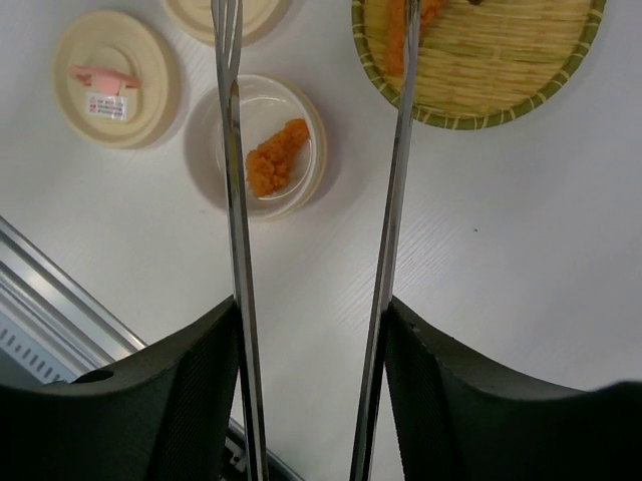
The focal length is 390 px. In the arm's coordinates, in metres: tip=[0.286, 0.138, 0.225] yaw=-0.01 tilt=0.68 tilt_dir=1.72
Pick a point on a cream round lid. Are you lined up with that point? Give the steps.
Cream round lid: pixel (116, 74)
Going straight down, the gripper lands at: (343, 219)
Error right in the picture: about -0.193 m
Error up in the picture: about 0.121 m
Picture right, in the arm's axes = (cos(yaw), sin(yaw)) = (cos(-0.01), sin(-0.01)) = (1.000, -0.010)
Picture up, in the arm's axes = (-sin(yaw), cos(yaw)) = (0.010, 1.000)
Move = error right * picture right + error up * picture up = -0.193 * (1.000, -0.010) + 0.121 * (0.010, 1.000) = (-0.192, 0.123) m
Target = tip + move = (0.286, 0.138) + (-0.192, 0.123) = (0.094, 0.261) m
Distance to move = sqrt((-0.192)^2 + 0.123^2) = 0.228 m
Lined up (within 0.02 m)? 0.228 >= 0.02, so no
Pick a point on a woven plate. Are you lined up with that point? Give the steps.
Woven plate: pixel (496, 57)
Going straight down, the gripper lands at: (343, 219)
Error right in the picture: about 0.116 m
Error up in the picture: about 0.132 m
Picture right, in the arm's axes = (cos(yaw), sin(yaw)) = (cos(-0.01), sin(-0.01)) = (1.000, -0.010)
Picture up, in the arm's axes = (-sin(yaw), cos(yaw)) = (0.010, 1.000)
Move = error right * picture right + error up * picture up = 0.116 * (1.000, -0.010) + 0.132 * (0.010, 1.000) = (0.117, 0.131) m
Target = tip + move = (0.286, 0.138) + (0.117, 0.131) = (0.403, 0.269) m
Distance to move = sqrt(0.117^2 + 0.131^2) = 0.176 m
Lined up (within 0.02 m)? 0.176 >= 0.02, so no
